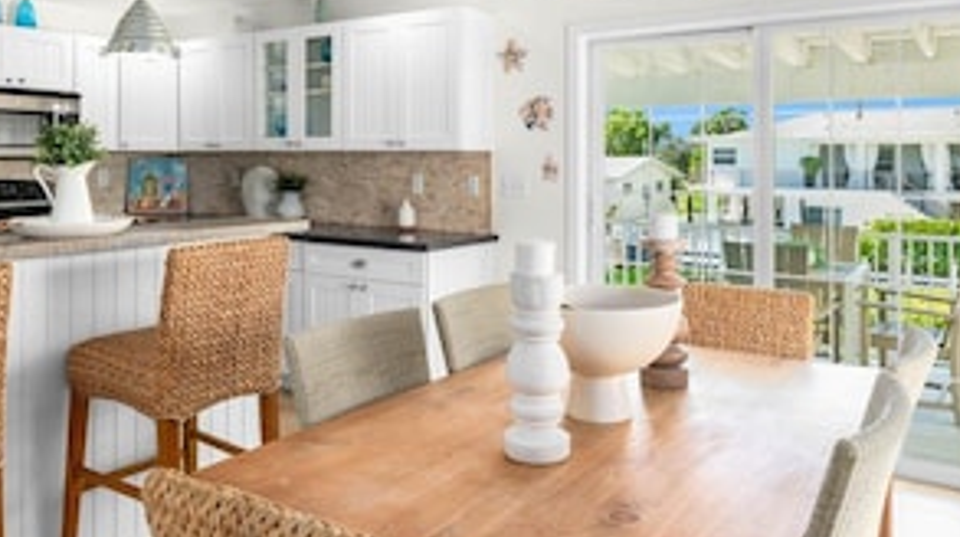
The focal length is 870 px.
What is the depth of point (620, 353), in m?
1.67
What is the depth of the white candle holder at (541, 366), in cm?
150.3
